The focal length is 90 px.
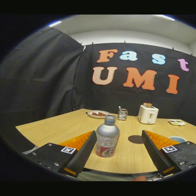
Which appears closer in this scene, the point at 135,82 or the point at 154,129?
the point at 154,129

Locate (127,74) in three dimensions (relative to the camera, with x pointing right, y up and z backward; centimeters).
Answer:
(32.0, 30.1, -91.8)

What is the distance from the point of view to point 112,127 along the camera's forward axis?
0.742 ft

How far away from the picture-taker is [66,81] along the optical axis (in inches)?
42.57

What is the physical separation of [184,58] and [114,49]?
910 mm

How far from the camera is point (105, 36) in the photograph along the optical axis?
109.4 cm

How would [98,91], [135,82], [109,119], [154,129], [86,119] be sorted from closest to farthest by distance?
1. [109,119]
2. [154,129]
3. [86,119]
4. [135,82]
5. [98,91]

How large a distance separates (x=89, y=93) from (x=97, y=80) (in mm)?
210

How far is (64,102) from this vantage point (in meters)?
1.094

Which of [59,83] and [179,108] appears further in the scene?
[59,83]

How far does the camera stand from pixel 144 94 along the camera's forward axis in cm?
83.8

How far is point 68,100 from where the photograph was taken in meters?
1.126

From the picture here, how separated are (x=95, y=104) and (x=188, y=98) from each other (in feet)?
3.676

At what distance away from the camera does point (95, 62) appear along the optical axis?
1101mm

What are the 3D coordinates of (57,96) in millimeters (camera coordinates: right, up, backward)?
(-497, 21, -1021)

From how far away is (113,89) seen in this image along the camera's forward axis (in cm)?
99.5

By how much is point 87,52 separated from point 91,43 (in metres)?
0.246

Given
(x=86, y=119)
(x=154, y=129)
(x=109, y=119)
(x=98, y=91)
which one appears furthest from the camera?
(x=98, y=91)

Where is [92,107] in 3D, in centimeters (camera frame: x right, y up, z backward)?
(-7.6, -13.8, -112.2)

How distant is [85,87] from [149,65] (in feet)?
2.786

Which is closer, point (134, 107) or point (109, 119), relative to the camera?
point (109, 119)

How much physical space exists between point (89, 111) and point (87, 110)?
0.534 feet

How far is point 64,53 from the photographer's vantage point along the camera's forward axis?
95.5 cm
